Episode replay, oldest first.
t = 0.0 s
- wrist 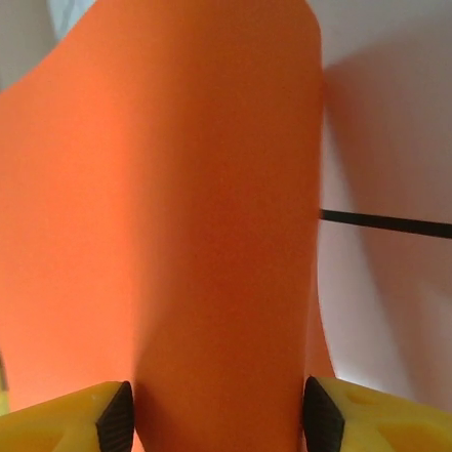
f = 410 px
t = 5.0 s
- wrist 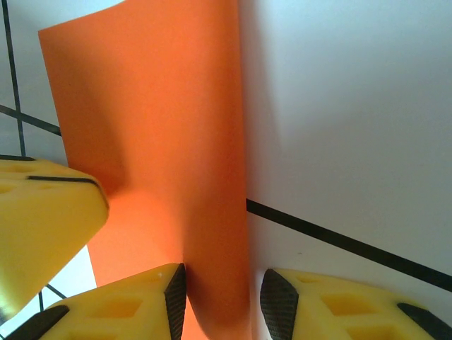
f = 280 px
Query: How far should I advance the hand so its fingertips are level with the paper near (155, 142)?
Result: 14 millimetres.
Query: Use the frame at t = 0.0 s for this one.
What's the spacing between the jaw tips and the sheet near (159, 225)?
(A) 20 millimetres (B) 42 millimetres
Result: (B)
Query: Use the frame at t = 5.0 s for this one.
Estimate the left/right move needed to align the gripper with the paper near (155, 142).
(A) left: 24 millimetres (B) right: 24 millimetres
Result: (A)
